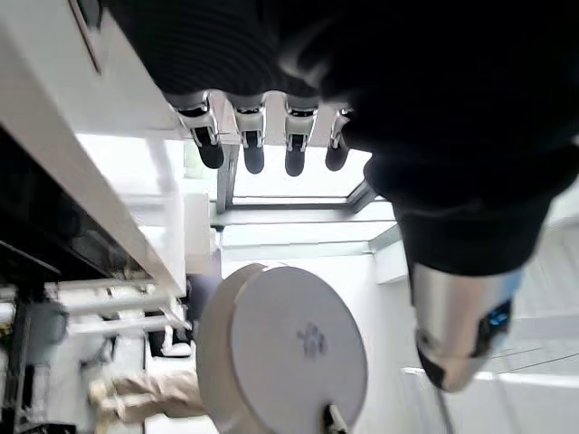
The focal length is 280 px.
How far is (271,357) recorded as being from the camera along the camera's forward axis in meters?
0.247

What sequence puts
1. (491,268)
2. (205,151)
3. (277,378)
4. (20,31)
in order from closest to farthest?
(491,268), (20,31), (205,151), (277,378)

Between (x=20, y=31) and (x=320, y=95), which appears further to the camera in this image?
(x=20, y=31)

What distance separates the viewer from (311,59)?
0.060 m

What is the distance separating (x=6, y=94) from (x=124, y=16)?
0.280 ft

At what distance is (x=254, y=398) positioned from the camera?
221 millimetres

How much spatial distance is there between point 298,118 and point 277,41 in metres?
0.089

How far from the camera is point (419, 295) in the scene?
72 millimetres

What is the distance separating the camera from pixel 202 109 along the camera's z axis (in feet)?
0.403

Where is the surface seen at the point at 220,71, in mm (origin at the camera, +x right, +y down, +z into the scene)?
(-21, -44, 76)

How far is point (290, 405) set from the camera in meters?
0.234

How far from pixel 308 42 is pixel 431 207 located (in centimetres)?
4.2

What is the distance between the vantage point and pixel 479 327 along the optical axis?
0.222 feet

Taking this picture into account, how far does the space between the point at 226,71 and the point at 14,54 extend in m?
0.092

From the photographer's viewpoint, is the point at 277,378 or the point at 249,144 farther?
the point at 277,378

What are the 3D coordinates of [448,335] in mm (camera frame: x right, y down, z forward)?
(37, 25, 70)

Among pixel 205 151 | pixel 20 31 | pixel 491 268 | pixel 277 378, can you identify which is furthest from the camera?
pixel 277 378

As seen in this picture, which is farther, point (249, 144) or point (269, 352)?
point (269, 352)

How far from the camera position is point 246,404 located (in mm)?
216

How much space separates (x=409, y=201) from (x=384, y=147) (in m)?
0.013

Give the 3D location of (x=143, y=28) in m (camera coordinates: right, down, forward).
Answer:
(-0.033, -0.044, 0.061)

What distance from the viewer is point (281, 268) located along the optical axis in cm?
30.5
